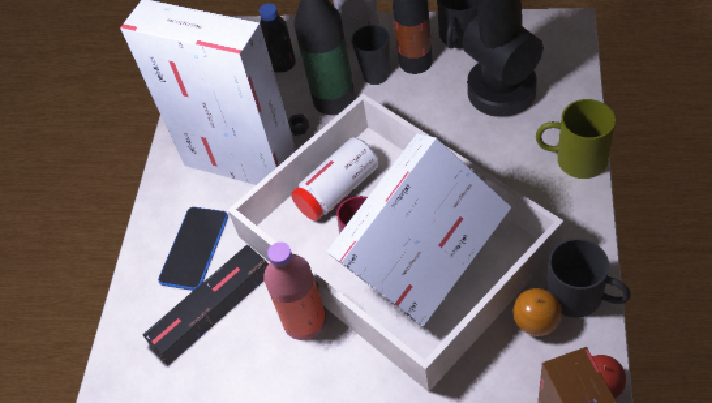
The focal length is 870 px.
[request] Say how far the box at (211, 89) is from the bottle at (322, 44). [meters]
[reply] 0.21
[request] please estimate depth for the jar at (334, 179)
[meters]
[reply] 1.35
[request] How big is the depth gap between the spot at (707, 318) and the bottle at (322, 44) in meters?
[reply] 0.77
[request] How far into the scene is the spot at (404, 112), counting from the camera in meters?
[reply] 1.49
